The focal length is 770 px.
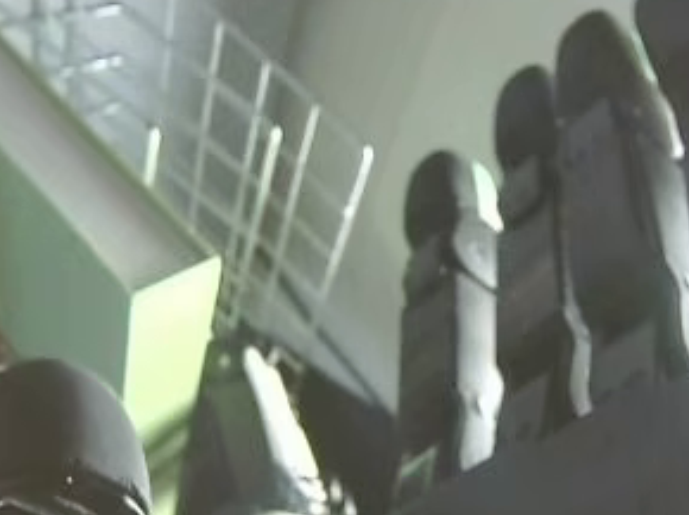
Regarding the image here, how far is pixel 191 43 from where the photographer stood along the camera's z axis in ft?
1.33

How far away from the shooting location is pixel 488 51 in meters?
0.42

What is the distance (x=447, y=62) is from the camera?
0.44 m

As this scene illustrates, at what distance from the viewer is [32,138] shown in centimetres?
25.2

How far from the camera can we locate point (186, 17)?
39.4 cm

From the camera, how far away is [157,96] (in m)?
0.41

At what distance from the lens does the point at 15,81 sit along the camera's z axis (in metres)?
0.27

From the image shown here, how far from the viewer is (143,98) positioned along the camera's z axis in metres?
0.40

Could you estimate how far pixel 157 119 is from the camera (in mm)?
418
